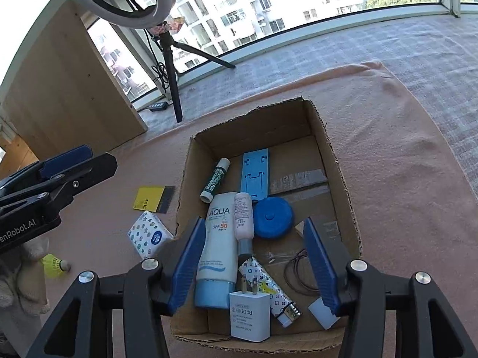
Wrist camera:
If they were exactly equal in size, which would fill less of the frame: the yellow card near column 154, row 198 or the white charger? The yellow card.
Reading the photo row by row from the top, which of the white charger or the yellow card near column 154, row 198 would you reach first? The yellow card.
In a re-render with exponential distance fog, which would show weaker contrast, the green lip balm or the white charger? The green lip balm.
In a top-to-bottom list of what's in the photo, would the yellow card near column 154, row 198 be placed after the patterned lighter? No.
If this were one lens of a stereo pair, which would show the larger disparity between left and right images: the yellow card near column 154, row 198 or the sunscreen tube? The sunscreen tube.
